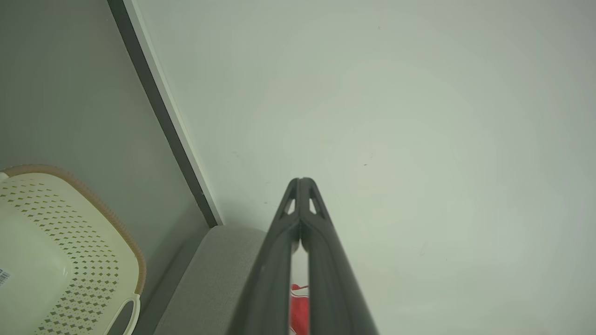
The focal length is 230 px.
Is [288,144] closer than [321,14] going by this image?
No

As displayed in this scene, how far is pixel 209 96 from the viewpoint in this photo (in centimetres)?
57.7

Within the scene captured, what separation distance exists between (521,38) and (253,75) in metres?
0.559

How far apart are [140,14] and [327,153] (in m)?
0.549

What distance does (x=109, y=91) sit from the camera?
50.5 centimetres

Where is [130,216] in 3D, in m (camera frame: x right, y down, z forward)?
(-0.431, 0.100, 0.552)

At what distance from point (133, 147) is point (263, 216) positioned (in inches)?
16.75

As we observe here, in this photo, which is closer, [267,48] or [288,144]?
[267,48]

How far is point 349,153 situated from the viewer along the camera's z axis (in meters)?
0.591

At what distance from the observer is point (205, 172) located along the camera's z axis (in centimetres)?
70.2

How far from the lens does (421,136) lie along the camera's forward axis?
20.83 inches

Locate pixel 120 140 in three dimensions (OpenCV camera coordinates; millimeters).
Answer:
(-442, -90, 533)

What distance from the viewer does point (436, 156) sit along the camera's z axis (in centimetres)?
54.4

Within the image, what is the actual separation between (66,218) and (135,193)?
25.6 cm

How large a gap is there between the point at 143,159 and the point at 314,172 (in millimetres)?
467

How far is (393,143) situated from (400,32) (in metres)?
0.239

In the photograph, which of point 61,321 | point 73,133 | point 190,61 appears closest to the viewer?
point 61,321

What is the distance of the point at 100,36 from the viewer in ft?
1.570

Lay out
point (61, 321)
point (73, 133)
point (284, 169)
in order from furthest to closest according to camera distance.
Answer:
point (284, 169), point (73, 133), point (61, 321)

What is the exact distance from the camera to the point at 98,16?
471mm

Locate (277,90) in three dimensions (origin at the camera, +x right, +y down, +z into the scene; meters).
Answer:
(-0.056, -0.218, 0.562)

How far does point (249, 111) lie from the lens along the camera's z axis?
595 mm

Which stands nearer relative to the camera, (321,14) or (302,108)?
(321,14)
